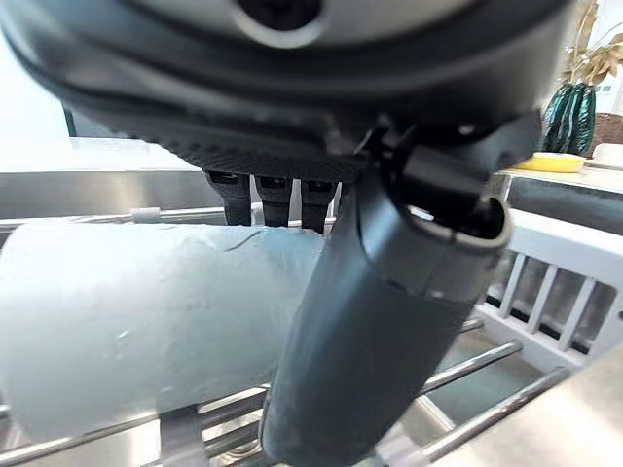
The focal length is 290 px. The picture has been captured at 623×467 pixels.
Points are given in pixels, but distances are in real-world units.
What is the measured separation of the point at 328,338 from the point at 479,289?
0.035 metres

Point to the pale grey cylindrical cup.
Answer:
[128, 310]

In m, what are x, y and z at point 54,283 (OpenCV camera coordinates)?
(-0.083, 0.012, 0.090)

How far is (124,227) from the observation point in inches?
4.24

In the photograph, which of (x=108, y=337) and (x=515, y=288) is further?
(x=515, y=288)

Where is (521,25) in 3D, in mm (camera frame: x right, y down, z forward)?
(28, -31, 42)

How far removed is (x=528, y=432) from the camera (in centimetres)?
12.6

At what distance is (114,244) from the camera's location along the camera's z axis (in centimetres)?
10.1

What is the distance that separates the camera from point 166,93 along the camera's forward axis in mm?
50

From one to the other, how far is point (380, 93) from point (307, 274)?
2.78 inches

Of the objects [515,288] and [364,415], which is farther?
[515,288]

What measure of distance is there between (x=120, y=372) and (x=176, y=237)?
0.045m

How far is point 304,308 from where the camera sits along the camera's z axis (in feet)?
0.241

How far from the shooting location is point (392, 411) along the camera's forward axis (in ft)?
0.249

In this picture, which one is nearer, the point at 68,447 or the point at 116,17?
the point at 116,17

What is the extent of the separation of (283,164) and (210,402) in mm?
93

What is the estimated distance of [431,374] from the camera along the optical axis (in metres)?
0.072

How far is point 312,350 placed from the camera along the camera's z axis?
72mm
